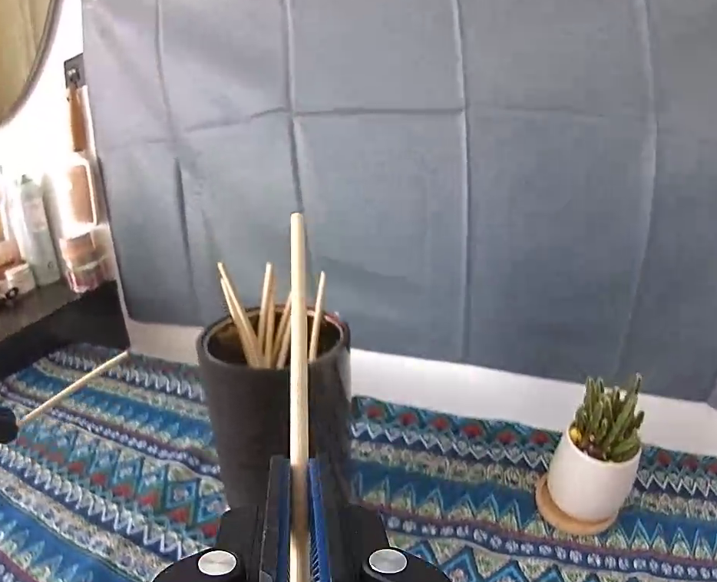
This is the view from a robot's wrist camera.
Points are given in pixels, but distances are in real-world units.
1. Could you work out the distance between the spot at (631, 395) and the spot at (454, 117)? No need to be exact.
33 centimetres
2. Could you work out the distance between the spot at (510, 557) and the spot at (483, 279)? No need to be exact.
31 centimetres
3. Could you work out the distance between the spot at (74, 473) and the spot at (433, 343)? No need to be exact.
45 centimetres
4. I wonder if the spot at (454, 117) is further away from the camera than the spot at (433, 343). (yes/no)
no
